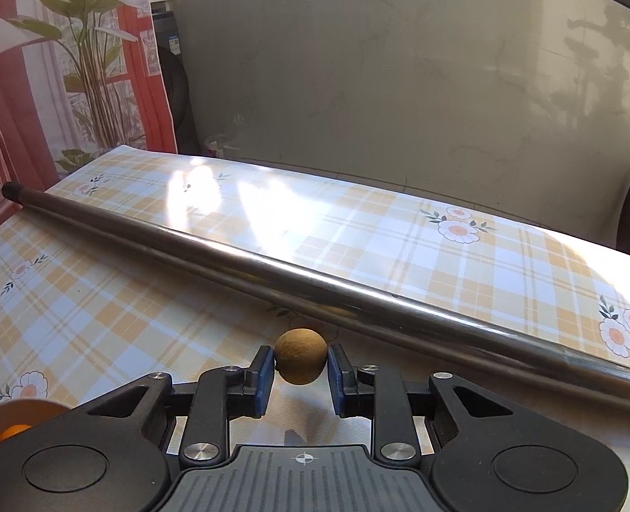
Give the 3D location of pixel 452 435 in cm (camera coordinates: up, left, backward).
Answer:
(-4.0, -3.2, -6.4)

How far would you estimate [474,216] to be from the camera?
1.020 feet

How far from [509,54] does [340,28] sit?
62.3cm

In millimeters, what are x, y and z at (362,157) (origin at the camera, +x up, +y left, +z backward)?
(410, -198, -1352)

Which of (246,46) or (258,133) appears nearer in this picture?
(246,46)

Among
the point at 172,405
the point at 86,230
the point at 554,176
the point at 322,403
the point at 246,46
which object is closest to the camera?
the point at 172,405

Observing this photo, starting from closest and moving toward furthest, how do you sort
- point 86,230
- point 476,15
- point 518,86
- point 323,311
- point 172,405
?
point 172,405 < point 323,311 < point 86,230 < point 476,15 < point 518,86

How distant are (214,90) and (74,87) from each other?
90.7cm

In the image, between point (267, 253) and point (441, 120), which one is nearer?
point (267, 253)

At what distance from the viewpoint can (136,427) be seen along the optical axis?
0.188 feet

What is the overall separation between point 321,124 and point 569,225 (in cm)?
111.5

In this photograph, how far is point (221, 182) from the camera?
37.1 centimetres

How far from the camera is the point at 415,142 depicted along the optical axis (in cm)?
121.0

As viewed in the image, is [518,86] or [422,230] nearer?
[422,230]

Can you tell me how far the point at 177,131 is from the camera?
148.4cm

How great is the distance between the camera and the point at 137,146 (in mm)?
848

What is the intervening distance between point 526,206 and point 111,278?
1.355m

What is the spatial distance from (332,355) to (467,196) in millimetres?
1293

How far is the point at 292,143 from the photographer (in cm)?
145.4

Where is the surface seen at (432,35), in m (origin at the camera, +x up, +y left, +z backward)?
(0.775, -0.416, -0.935)

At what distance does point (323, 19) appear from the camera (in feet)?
3.482

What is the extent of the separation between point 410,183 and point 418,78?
436mm

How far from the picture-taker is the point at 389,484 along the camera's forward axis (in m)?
0.047
